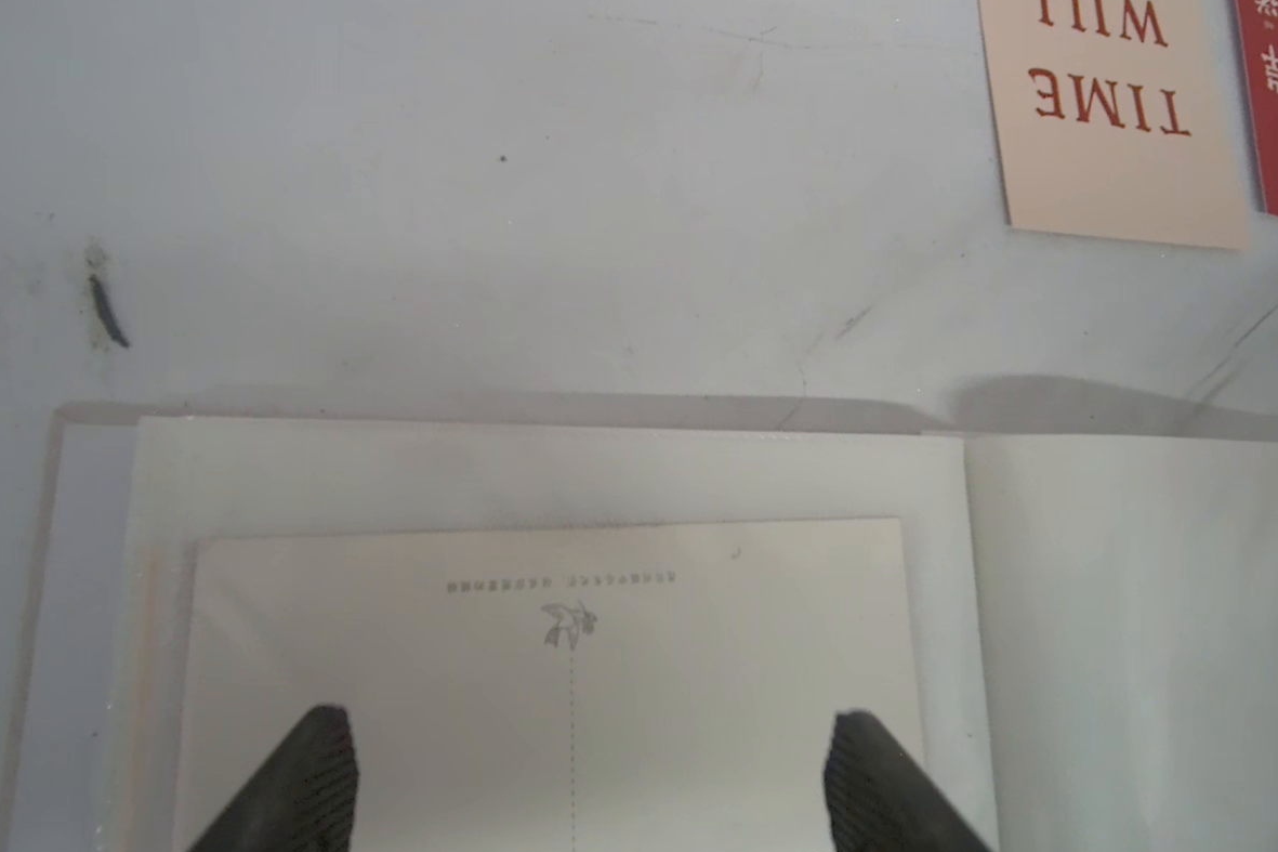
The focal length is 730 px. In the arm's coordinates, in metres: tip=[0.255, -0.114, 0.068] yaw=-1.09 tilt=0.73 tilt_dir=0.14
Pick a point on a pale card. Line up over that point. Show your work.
Pale card: at (708, 644)
Where the gripper would land: (543, 680)
Error right in the image ≈ 0.033 m
Error up in the image ≈ 0.005 m
Image right, in the arm's axes = (cos(yaw), sin(yaw)) = (cos(-1.09), sin(-1.09)) = (0.462, -0.887)
Image up, in the arm's axes = (-sin(yaw), cos(yaw)) = (0.887, 0.462)
Move = error right * image right + error up * image up = 0.033 * (0.462, -0.887) + 0.005 * (0.887, 0.462) = (0.020, -0.027) m
Goal = tip + move = (0.255, -0.114) + (0.020, -0.027) = (0.275, -0.141) m
Distance to move = sqrt(0.020^2 + (-0.027)^2) = 0.034 m
Lined up already (within 0.02 m)? 0.034 >= 0.02, so no
